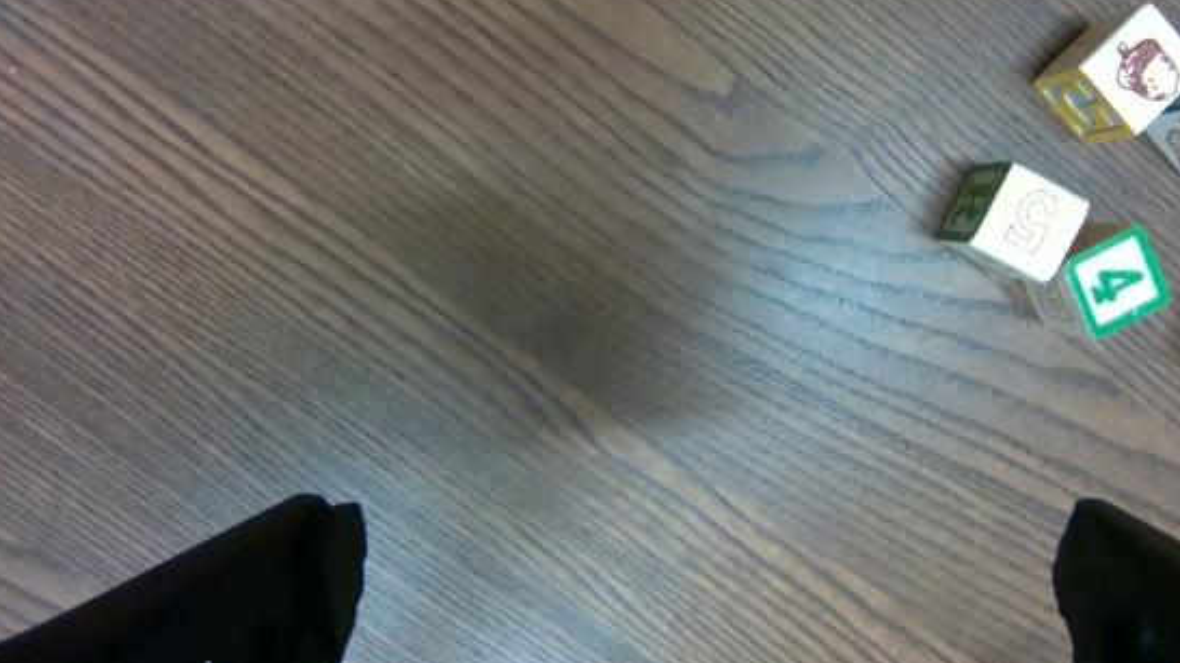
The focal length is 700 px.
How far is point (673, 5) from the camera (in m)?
0.241
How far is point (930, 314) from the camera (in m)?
0.258
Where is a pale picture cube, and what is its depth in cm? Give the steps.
Position in the image: (1014, 221)
Opposite edges: (959, 190), (1068, 249)
Span in the image = √((1068 − 959)² + (249 − 190)²) = 124 px
Physical span ≈ 4.0 cm
Depth = focal length × physical span ÷ span in the image = 700 × 4.0 ÷ 124 = 22.6 cm
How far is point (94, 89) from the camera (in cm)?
23.4
